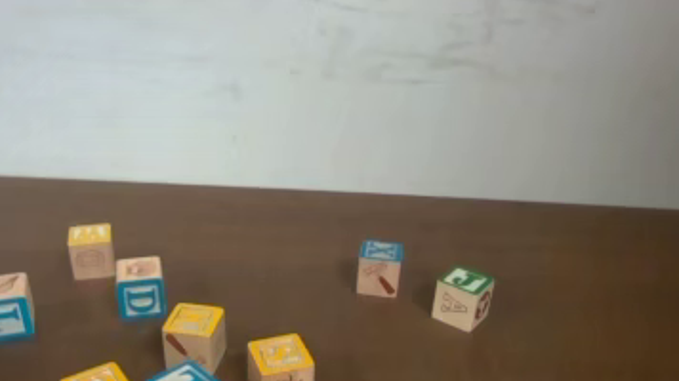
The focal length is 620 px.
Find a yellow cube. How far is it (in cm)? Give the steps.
Pixel: (195, 328)
Edge pixels: (162, 333), (226, 341)
Size in pixels = sqrt((226 - 162)**2 + (341 - 333)**2) = 64 px
True size ~ 3.9 cm
Distance = focal length * true size / size in pixels = 620 * 3.9 / 64 = 37.8 cm
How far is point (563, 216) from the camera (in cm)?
60.7
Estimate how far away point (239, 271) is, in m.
0.489
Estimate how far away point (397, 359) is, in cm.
40.2
